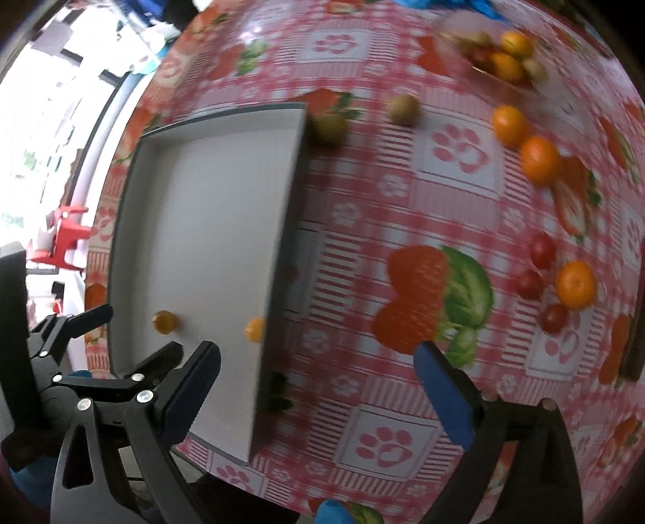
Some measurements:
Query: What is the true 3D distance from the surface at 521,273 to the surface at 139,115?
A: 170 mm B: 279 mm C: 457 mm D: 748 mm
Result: C: 457 mm
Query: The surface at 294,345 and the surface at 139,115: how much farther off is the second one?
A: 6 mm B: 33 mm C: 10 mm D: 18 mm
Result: B: 33 mm
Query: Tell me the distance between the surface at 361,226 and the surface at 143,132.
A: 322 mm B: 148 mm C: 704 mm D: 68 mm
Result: A: 322 mm
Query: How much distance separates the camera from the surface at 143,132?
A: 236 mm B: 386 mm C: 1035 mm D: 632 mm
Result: A: 236 mm
